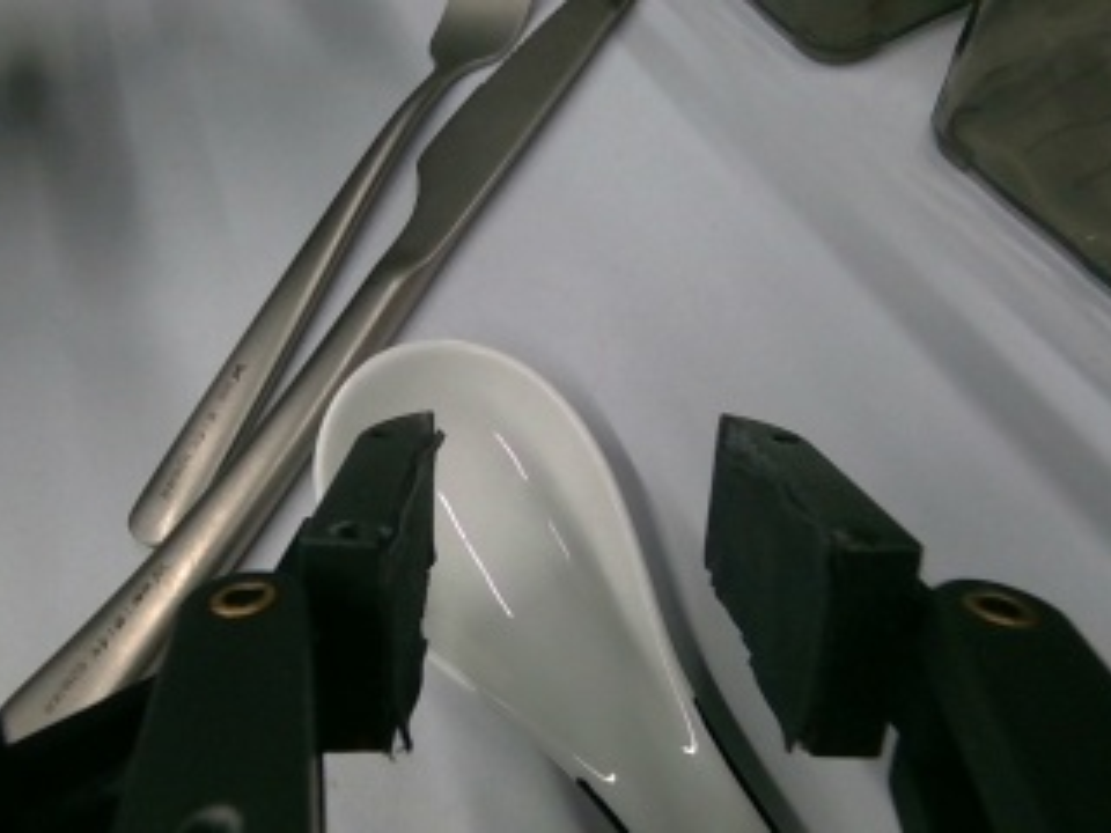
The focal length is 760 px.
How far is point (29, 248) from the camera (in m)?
0.189
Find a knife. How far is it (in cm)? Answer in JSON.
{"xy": [102, 661], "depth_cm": 13.0}
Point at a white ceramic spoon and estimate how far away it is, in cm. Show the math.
Position in the image: (543, 623)
Endpoints: (452, 673), (635, 548)
Span in the image = sqrt((635 - 452)^2 + (673 - 548)^2) = 222 px
True span ≈ 3.4 cm
Depth = focal length * true span / span in the image = 760 * 3.4 / 222 = 11.6 cm
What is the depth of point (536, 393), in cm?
11.6
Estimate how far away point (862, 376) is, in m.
0.127
